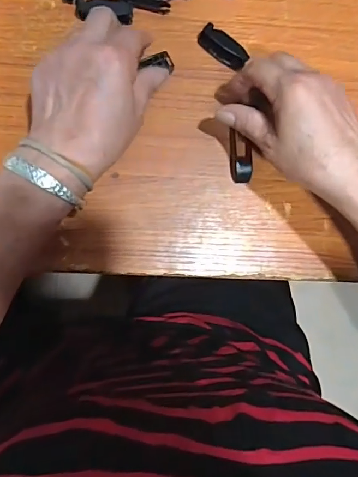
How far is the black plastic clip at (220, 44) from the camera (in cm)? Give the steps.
Opposite edges: (200, 30), (244, 65)
True size ≈ 5.1 cm
Size in the image = √((244 - 200)² + (65 - 30)²) = 56 px
Focal length ≈ 420 px
Distance from the camera = focal length × true size / size in the image = 420 × 5.1 / 56 = 38.2 cm
